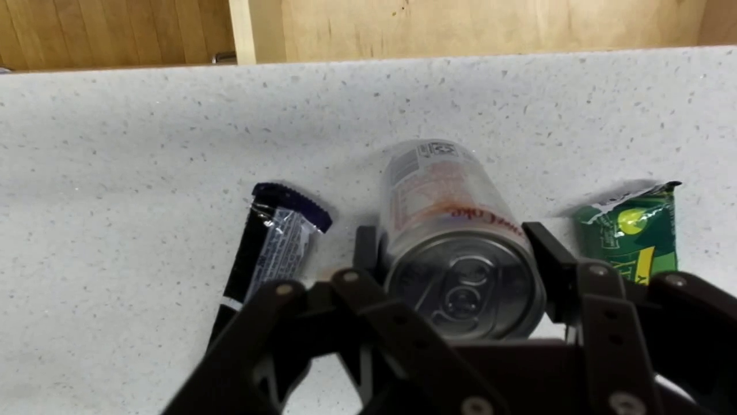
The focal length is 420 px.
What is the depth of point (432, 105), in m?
0.223
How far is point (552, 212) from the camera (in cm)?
24.6
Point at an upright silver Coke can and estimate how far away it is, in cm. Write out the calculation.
Pixel: (458, 244)
Endpoints: (380, 240), (527, 237)
Size in the image = sqrt((527 - 380)^2 + (240 - 237)^2) = 147 px
True size ≈ 5.0 cm
Distance from the camera = focal length * true size / size in the image = 420 * 5.0 / 147 = 14.3 cm
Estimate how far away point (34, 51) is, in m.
1.043
